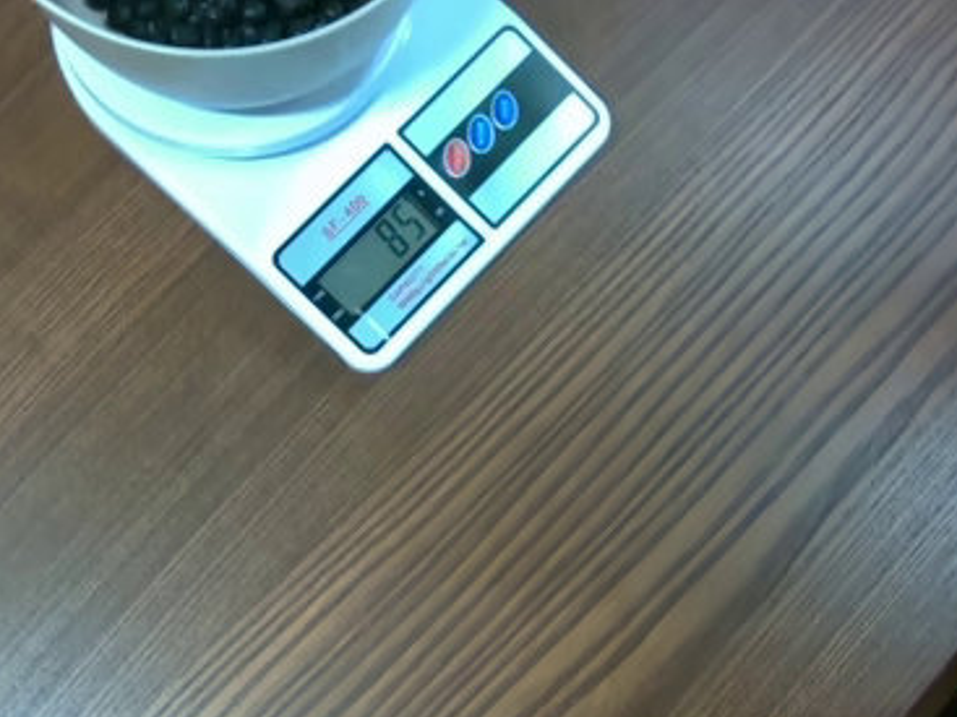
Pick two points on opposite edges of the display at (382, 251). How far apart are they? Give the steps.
Actual span ≈ 5.0 cm
Edges: (335, 299), (424, 210)
Span in pixels = √((424 - 335)² + (299 - 210)²) = 126 px
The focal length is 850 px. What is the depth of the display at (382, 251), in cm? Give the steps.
Distance from the camera = focal length · actual span / span in pixels = 850 · 5.0 / 126 = 33.7 cm
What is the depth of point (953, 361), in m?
0.358
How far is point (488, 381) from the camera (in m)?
0.347
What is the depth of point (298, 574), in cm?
33.6
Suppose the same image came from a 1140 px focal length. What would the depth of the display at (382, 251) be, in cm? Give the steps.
Distance from the camera = focal length · actual span / span in pixels = 1140 · 5.0 / 126 = 45.2 cm
